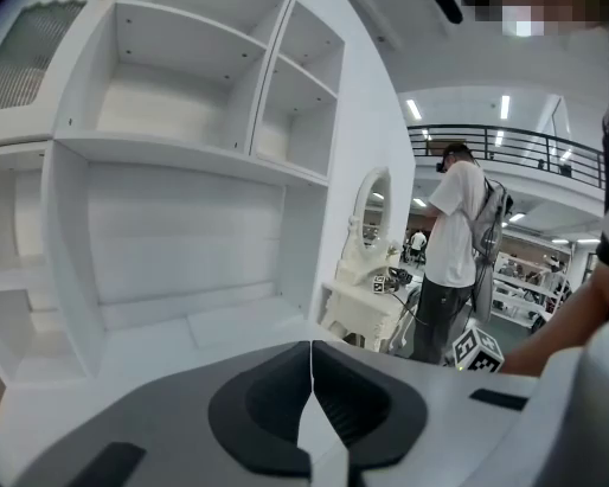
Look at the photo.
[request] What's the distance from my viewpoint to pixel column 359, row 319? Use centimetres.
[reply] ~94 cm
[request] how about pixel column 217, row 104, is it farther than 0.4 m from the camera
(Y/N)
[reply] Y
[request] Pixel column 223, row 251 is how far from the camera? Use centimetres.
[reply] ~64 cm
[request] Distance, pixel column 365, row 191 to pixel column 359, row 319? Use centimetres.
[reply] ~83 cm
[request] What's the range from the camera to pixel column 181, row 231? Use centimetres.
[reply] ~53 cm
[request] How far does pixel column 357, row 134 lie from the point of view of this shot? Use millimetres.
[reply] ~1033 mm
